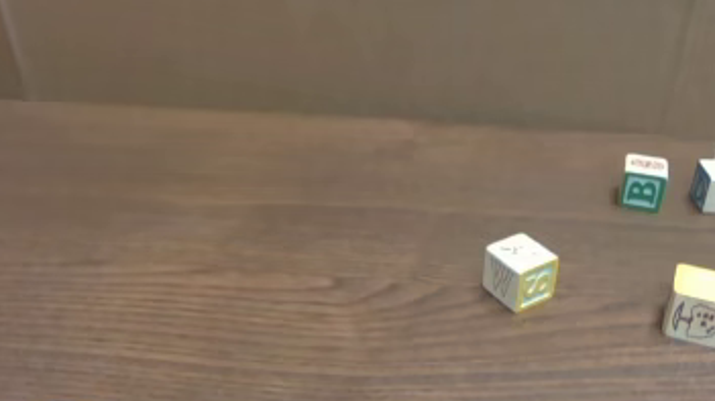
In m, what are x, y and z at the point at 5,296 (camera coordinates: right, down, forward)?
(-0.205, 0.056, 0.403)

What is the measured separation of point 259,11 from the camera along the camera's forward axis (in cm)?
62.5

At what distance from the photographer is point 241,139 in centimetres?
59.5

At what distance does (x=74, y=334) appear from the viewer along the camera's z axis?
371 millimetres

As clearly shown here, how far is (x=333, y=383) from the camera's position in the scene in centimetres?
33.2

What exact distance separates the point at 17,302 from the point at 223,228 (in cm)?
12.9

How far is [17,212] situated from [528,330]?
0.365 m

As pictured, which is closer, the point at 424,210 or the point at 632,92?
the point at 424,210

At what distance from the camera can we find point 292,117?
63.6 centimetres

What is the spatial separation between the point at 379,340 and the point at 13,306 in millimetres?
212

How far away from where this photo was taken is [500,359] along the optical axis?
34.2cm

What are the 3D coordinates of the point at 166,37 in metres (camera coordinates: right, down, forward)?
(-0.183, -0.158, 0.660)

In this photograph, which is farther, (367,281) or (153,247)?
(153,247)

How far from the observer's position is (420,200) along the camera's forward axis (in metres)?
0.491

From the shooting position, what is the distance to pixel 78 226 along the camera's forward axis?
0.471 metres

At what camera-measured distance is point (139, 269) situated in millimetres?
424

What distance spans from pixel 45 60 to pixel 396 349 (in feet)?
1.764

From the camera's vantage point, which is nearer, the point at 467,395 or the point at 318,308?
the point at 467,395

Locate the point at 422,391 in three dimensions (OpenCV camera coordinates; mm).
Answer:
(33, 95, 324)

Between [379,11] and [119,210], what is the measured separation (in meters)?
0.283

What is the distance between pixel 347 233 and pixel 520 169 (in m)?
0.167

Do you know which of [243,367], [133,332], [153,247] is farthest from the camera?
[153,247]

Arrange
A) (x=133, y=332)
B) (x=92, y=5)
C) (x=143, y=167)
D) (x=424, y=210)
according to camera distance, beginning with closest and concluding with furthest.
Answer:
(x=133, y=332), (x=424, y=210), (x=143, y=167), (x=92, y=5)
